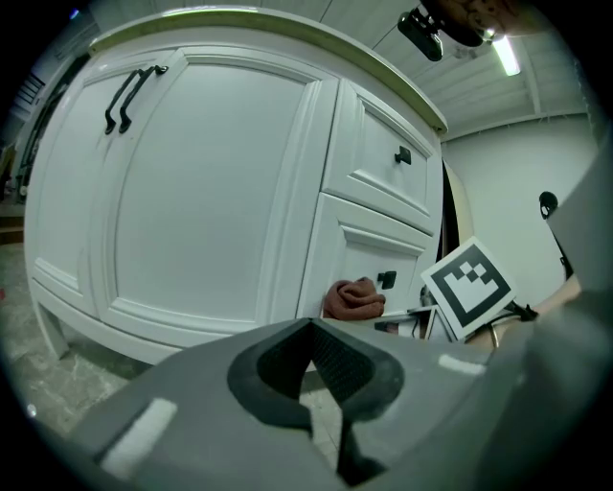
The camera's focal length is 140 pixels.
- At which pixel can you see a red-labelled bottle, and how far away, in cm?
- red-labelled bottle not visible
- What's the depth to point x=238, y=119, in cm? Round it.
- 13 centimeters
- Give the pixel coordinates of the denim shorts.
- denim shorts not visible
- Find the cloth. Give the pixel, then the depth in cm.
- x=352, y=299, 16 centimeters
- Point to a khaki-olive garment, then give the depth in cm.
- no khaki-olive garment in view
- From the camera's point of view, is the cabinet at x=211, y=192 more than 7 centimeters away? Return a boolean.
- true
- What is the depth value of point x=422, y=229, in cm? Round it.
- 25 centimeters
